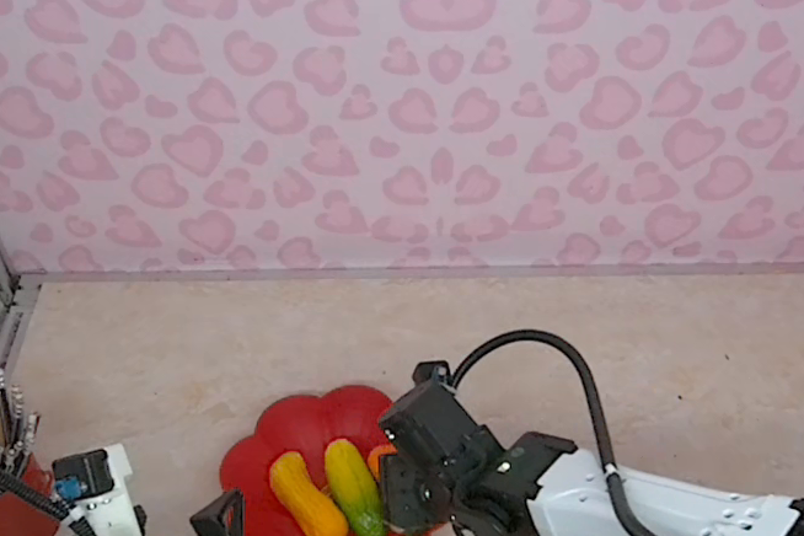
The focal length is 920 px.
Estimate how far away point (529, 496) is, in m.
0.646
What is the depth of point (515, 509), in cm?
65.6
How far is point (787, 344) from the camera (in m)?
1.160
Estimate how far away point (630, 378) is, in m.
1.132
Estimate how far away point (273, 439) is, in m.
1.038
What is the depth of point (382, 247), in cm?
124.2
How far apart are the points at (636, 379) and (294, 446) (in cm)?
42.6
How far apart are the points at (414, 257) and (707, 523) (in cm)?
75.5
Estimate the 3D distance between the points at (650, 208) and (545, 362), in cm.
25.4
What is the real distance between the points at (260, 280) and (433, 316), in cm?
24.6
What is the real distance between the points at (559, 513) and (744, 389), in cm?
58.2
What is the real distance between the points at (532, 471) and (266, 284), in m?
0.655
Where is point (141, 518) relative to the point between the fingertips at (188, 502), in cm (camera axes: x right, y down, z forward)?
-4.2, 1.5, 1.2
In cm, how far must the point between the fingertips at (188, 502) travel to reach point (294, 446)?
27.9
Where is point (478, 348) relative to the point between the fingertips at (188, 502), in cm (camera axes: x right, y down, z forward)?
24.6, -12.8, 5.8
